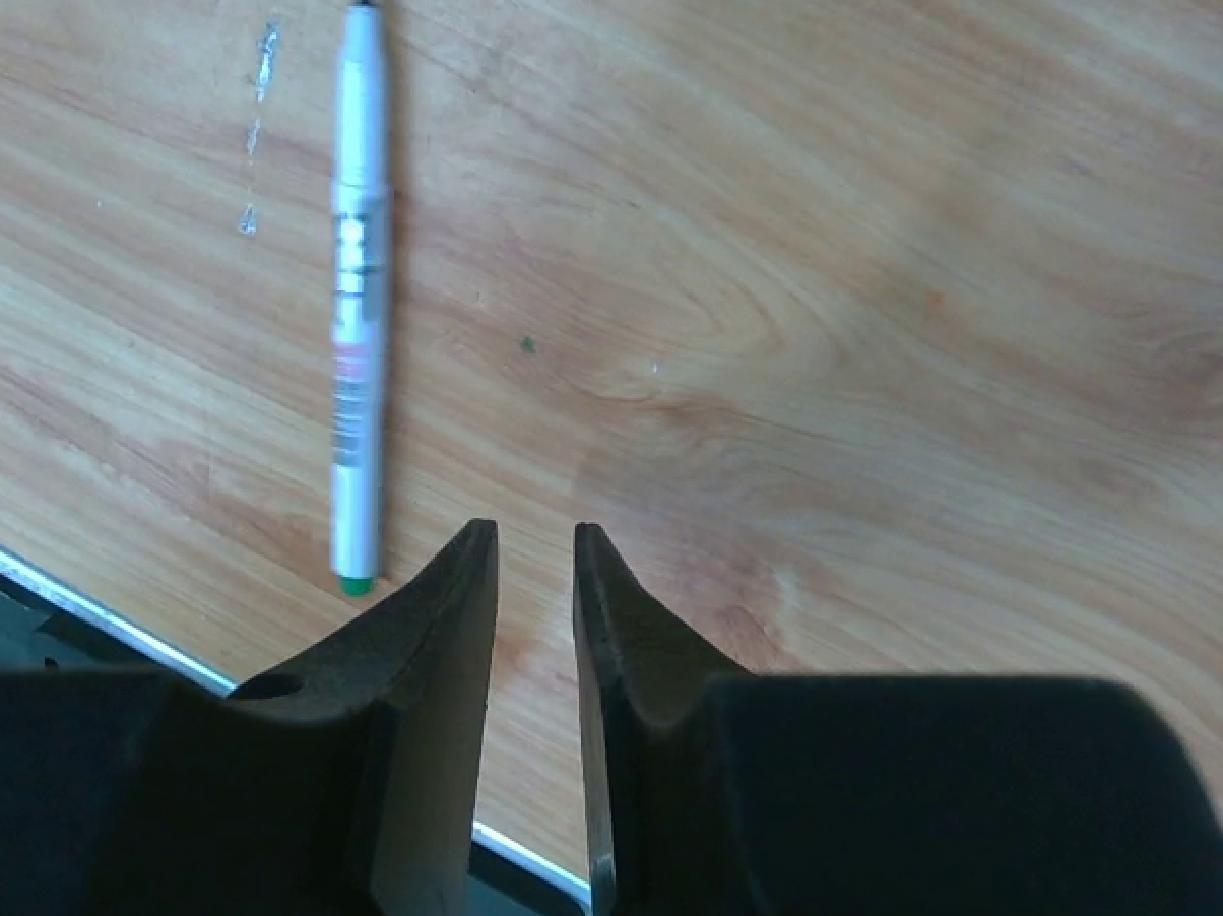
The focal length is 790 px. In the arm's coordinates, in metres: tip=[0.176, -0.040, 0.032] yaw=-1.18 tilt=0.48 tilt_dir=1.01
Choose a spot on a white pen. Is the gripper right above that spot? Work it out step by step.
White pen: pixel (362, 198)
Spot straight below the gripper: (569, 482)
Gap right in the image ≈ -0.039 m
Gap up in the image ≈ 0.058 m
Image right, in the arm's axes = (cos(yaw), sin(yaw)) = (cos(-1.18), sin(-1.18)) = (0.381, -0.925)
Image up, in the arm's axes = (-sin(yaw), cos(yaw)) = (0.925, 0.381)
Move = gap right × image right + gap up × image up = -0.039 × (0.381, -0.925) + 0.058 × (0.925, 0.381) = (0.039, 0.058) m
Goal = tip + move = (0.176, -0.040) + (0.039, 0.058) = (0.215, 0.018) m
Distance to move = √(0.039² + 0.058²) = 0.070 m
Lined up (within 0.02 m)? 0.070 ≥ 0.02, so no
